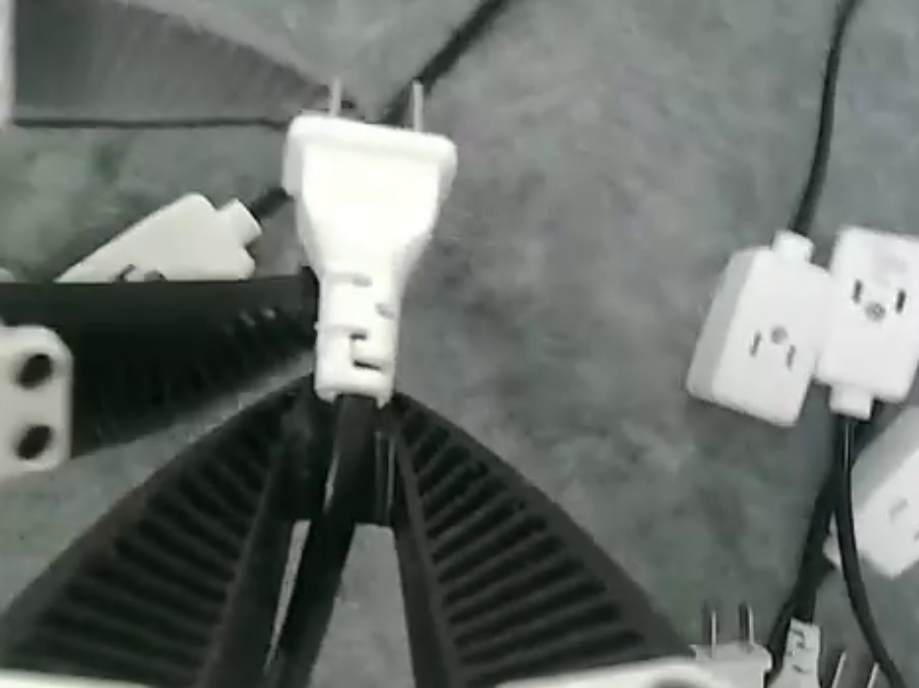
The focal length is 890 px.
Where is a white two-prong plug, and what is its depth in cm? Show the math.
Location: (367, 186)
Opposite edges: (353, 393), (372, 125)
Span in pixels = √((372 - 353)² + (393 - 125)²) = 269 px
Actual span ≈ 3.7 cm
Depth = focal length · actual span / span in pixels = 890 · 3.7 / 269 = 12.2 cm
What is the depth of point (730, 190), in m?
0.28
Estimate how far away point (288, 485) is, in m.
0.11
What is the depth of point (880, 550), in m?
0.27
